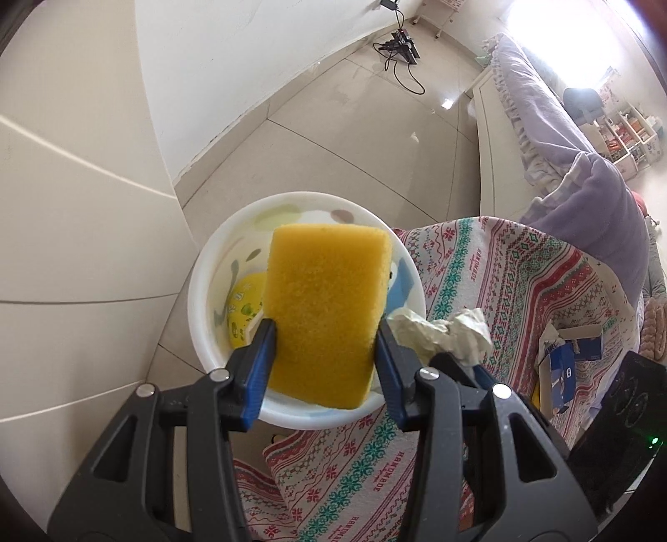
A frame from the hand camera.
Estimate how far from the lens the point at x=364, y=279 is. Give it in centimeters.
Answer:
Close to 10.6 centimeters.
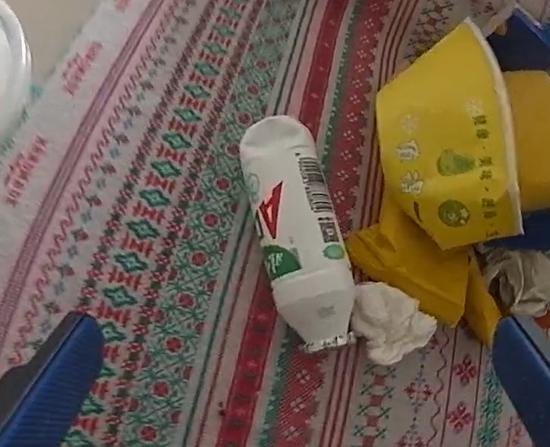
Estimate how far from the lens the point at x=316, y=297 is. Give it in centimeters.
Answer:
Close to 19.5 centimeters.
